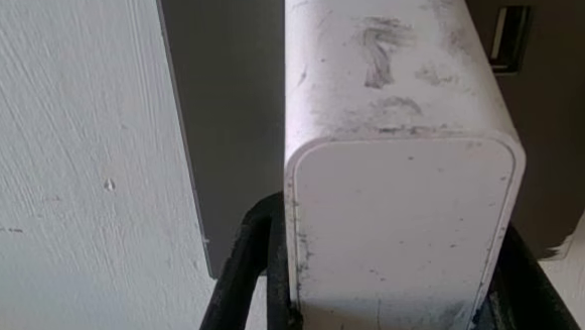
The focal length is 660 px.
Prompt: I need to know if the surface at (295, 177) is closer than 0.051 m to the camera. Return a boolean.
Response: False

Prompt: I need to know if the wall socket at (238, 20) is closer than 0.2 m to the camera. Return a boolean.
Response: True

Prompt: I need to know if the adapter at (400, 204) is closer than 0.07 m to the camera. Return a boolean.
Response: False

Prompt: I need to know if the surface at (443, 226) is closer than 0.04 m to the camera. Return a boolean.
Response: False

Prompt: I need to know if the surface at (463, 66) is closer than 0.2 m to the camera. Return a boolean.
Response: True

